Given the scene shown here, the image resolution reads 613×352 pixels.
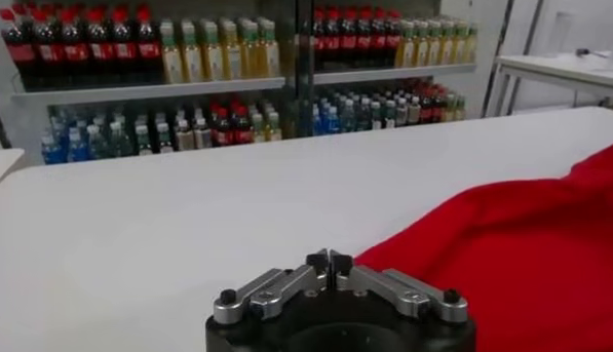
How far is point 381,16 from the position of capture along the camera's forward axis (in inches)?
55.38

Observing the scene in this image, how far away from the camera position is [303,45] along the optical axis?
120.3 cm

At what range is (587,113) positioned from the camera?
0.75 meters

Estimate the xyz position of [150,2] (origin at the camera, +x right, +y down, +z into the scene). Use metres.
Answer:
(-0.618, -0.686, 1.338)

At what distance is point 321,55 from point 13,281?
1.26 metres

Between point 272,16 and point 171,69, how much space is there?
1.477 ft

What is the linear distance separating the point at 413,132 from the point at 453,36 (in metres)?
1.18

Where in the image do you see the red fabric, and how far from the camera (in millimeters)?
[514,261], 318 millimeters

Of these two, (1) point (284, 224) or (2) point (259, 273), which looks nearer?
(2) point (259, 273)

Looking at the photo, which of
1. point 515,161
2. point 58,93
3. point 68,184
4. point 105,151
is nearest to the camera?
point 68,184

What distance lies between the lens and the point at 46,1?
1.23 metres

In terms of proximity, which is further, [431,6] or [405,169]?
[431,6]

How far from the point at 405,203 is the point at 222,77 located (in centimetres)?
103.0

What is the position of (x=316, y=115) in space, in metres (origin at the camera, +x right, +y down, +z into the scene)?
(0.044, -0.258, 1.449)

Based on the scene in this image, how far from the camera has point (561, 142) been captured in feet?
1.94

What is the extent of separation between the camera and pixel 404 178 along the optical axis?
18.25 inches

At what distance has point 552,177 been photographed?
47.4cm

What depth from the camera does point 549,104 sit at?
2729mm
